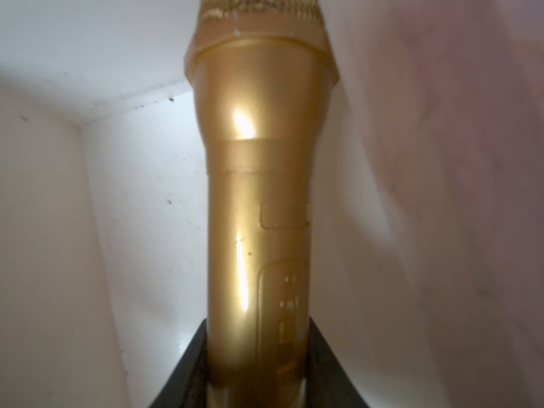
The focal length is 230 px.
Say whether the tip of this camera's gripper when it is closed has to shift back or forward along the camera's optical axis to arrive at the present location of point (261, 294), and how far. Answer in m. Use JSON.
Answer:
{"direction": "back", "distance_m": 0.028}

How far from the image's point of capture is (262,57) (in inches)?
2.45

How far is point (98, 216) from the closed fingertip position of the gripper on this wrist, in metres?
0.097

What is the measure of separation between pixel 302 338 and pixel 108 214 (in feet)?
0.355

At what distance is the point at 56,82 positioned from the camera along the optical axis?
0.300ft

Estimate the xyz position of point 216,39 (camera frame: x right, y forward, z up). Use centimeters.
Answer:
(-1.5, 6.1, 4.2)

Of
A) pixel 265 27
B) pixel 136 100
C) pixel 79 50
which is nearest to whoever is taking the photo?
pixel 265 27

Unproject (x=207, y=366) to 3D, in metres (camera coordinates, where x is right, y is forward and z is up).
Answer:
(-0.021, 0.073, -0.049)

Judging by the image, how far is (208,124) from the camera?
68mm

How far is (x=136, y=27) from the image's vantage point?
0.080 m

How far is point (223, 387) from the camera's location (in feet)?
0.233

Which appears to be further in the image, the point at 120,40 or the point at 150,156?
the point at 150,156

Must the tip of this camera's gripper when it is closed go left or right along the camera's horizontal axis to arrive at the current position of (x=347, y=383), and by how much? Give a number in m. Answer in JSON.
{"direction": "right", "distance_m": 0.026}

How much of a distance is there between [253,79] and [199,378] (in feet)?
0.268

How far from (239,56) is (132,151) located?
0.081 metres

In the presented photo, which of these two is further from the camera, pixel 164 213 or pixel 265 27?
pixel 164 213

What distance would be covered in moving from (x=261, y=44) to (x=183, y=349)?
0.136 m

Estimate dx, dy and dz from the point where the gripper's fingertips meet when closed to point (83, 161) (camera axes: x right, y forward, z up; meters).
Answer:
(-0.094, 0.017, 0.070)

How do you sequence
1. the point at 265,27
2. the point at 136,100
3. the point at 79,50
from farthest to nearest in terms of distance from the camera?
1. the point at 136,100
2. the point at 79,50
3. the point at 265,27

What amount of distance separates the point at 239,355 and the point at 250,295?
0.018m

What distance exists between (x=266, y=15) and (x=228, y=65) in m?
0.016

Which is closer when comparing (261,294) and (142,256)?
(261,294)

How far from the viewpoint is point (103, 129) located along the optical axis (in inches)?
4.43

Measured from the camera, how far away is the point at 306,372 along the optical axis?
7.6 centimetres

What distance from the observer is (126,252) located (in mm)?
114

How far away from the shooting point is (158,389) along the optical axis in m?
0.123

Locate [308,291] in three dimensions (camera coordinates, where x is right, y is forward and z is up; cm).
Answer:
(1.2, 7.8, -2.7)
